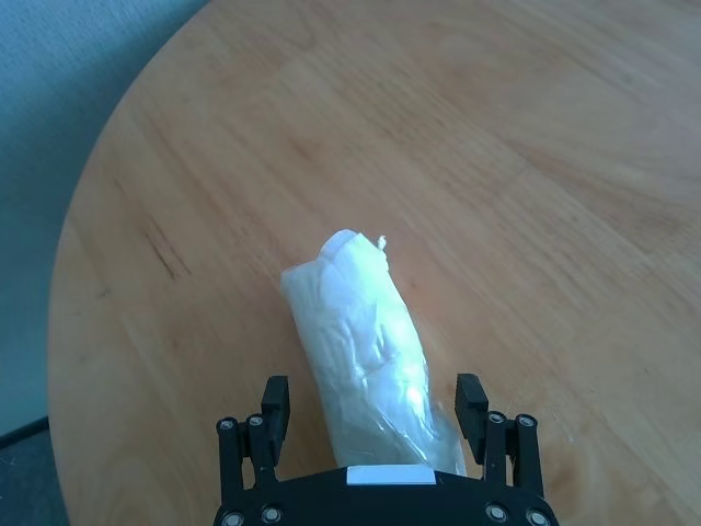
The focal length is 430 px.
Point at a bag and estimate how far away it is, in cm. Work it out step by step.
Position in the image: (367, 351)
Endpoints: (317, 384), (421, 345)
Size in the image = sqrt((421 - 317)**2 + (384 - 345)**2) = 111 px
Physical size ~ 4.2 cm
Depth = focal length * physical size / size in the image = 430 * 4.2 / 111 = 16.3 cm
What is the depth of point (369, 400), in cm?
15.0
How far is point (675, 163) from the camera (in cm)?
22.3
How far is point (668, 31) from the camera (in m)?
0.261
